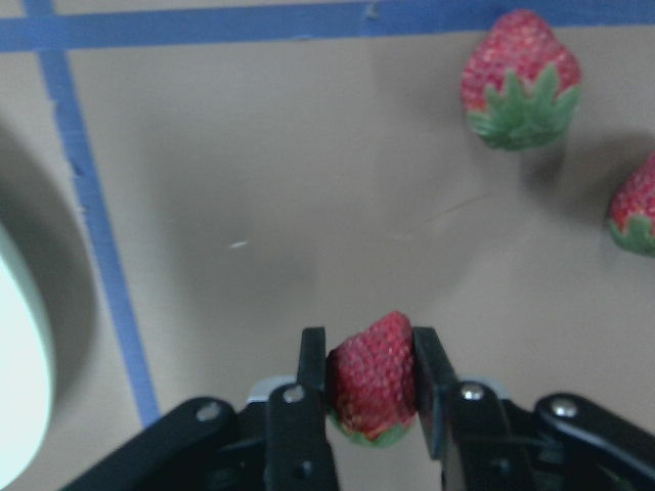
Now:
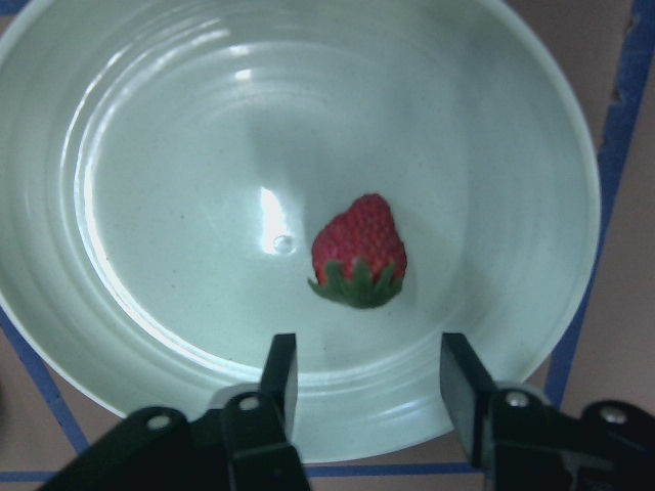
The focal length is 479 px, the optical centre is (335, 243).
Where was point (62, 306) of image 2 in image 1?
out of view
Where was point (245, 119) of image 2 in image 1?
out of view
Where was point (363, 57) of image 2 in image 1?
out of view
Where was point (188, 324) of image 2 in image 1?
out of view
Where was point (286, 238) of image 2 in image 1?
out of view
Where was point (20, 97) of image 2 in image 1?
out of view
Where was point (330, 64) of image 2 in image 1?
out of view
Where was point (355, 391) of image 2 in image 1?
out of view
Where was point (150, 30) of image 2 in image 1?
out of view
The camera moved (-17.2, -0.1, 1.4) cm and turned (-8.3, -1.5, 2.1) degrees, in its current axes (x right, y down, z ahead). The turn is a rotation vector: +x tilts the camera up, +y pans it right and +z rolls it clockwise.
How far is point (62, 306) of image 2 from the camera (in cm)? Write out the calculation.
In image 1: out of view, so can't triangulate
Estimated depth ≈ 17.5 cm
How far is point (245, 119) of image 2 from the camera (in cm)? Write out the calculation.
In image 1: out of view, so can't triangulate
Estimated depth ≈ 14.5 cm
